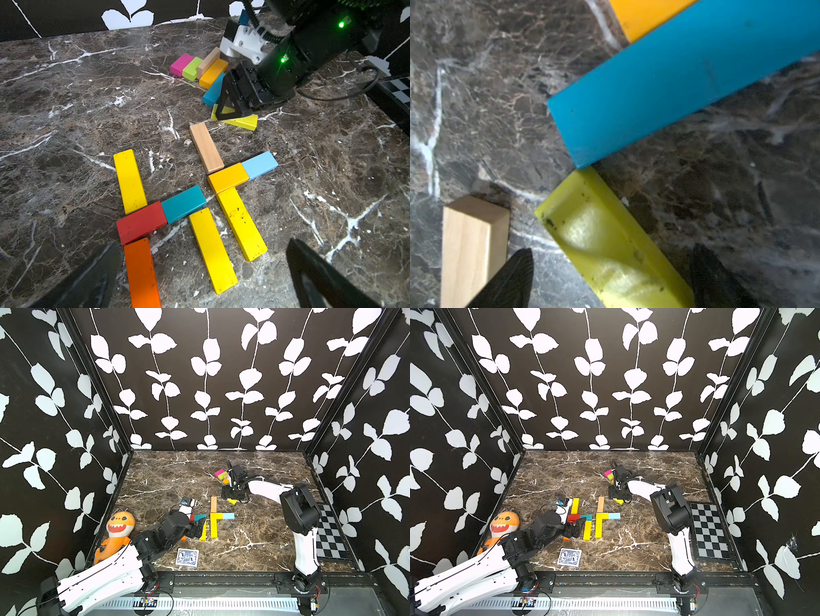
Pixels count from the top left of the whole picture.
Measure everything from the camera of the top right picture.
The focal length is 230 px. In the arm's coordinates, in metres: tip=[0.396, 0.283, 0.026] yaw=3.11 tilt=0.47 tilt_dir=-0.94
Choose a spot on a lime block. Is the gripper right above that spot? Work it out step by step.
Lime block: pixel (588, 219)
Where the gripper would land: (609, 259)
Gap right in the image ≈ -0.007 m
Gap up in the image ≈ 0.018 m
Image right, in the arm's axes = (cos(yaw), sin(yaw)) = (cos(3.11), sin(3.11)) = (-1.000, 0.032)
Image up, in the arm's axes = (-sin(yaw), cos(yaw)) = (-0.032, -1.000)
Move = gap right * image right + gap up * image up = -0.007 * (-1.000, 0.032) + 0.018 * (-0.032, -1.000) = (0.006, -0.018) m
Goal = tip + move = (0.396, 0.283) + (0.006, -0.018) = (0.402, 0.265) m
Distance to move = sqrt(0.006^2 + (-0.018)^2) = 0.019 m
Lined up (within 0.02 m)? 0.019 < 0.02, so yes
